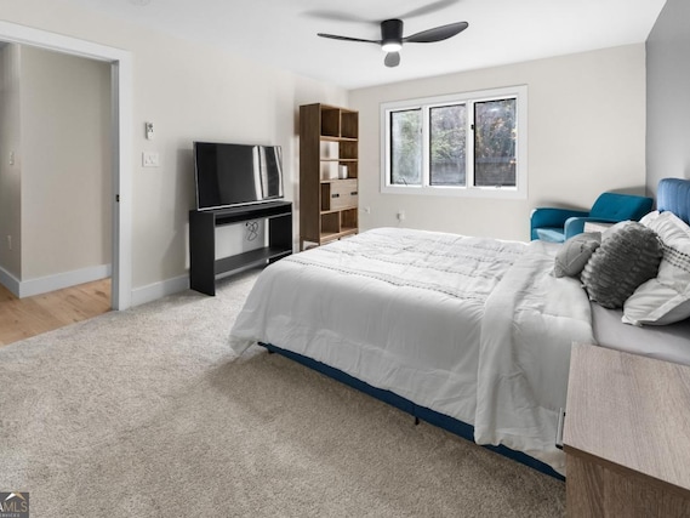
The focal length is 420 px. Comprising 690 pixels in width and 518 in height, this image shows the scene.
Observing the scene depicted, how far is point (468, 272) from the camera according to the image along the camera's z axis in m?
2.30

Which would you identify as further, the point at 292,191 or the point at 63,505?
the point at 292,191

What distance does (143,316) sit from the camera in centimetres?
334

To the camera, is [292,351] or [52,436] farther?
[292,351]

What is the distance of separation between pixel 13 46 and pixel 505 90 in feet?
16.1

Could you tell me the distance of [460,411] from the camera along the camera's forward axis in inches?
66.2

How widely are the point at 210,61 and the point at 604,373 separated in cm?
423

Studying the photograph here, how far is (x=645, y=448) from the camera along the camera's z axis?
767 mm

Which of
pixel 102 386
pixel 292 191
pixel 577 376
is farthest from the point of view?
pixel 292 191

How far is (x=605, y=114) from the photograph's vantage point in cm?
431

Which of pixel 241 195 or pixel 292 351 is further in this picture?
pixel 241 195

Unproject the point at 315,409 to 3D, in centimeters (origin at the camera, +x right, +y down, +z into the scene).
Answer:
(-14, 74, 205)

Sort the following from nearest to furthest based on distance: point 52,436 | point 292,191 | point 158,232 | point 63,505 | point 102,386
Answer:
point 63,505 < point 52,436 < point 102,386 < point 158,232 < point 292,191

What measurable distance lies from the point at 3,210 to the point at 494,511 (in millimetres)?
4916

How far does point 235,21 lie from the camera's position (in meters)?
3.40

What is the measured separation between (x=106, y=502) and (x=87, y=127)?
395 centimetres

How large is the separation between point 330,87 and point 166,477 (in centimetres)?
529

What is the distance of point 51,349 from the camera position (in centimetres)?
270

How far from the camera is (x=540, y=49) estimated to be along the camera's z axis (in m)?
4.22

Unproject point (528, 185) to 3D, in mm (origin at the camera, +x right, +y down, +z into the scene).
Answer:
(2106, -851, 4853)

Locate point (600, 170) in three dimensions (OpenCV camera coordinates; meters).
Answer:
(2.66, -0.92, 4.40)

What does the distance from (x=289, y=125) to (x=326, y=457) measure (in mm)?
4283

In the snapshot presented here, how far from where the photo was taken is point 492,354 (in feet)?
5.16
